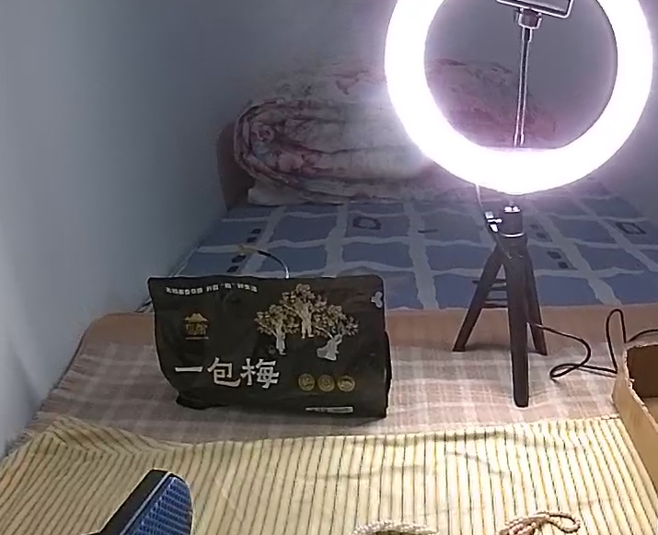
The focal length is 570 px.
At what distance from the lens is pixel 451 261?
97.8 centimetres

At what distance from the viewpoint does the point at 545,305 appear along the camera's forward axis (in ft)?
2.61

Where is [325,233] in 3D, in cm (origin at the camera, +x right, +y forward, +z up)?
(-0.8, 114.3, 6.9)

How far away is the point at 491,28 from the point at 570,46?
26.0cm

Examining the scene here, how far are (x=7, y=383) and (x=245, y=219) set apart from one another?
0.79 meters

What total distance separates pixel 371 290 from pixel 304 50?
4.562 feet

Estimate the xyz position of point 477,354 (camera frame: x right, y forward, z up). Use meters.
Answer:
(0.175, 0.651, -0.103)

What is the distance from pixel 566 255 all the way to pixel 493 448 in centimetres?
61.0

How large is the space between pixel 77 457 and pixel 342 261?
1.917ft

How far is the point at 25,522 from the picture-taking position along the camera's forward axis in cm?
41.9

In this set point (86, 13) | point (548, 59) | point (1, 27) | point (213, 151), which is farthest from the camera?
point (548, 59)

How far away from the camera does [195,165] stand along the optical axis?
3.887 feet

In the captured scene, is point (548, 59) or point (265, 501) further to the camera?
point (548, 59)

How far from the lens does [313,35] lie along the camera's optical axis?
1688 millimetres

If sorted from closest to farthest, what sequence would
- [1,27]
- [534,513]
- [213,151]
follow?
1. [534,513]
2. [1,27]
3. [213,151]

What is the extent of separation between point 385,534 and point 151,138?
791mm

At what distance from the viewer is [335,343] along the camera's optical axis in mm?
538

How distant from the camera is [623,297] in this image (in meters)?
0.80

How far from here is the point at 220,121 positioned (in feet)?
4.44

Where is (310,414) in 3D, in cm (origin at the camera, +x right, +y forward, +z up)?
(-2.1, 56.4, -14.8)

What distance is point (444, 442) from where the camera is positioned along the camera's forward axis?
50.4 cm

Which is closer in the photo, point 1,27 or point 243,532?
point 243,532

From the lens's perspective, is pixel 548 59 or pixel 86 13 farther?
pixel 548 59
